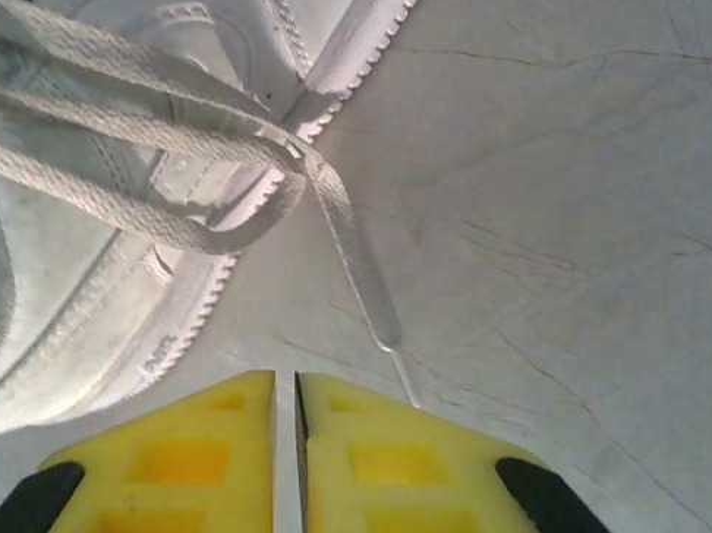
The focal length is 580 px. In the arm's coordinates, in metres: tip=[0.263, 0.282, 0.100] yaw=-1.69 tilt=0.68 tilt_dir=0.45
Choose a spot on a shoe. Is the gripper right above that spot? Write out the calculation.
Shoe: pixel (90, 40)
Spot straight below the gripper: (400, 327)
Gap right in the image ≈ -0.038 m
Gap up in the image ≈ 0.064 m
Image right, in the arm's axes = (cos(yaw), sin(yaw)) = (cos(-1.69), sin(-1.69)) = (-0.119, -0.993)
Image up, in the arm's axes = (-sin(yaw), cos(yaw)) = (0.993, -0.119)
Move = gap right * image right + gap up * image up = -0.038 * (-0.119, -0.993) + 0.064 * (0.993, -0.119) = (0.068, 0.030) m
Goal = tip + move = (0.263, 0.282) + (0.068, 0.030) = (0.331, 0.312) m
Length of the move = sqrt(0.068^2 + 0.030^2) = 0.074 m
Lined up (within 0.02 m)? 0.074 >= 0.02, so no
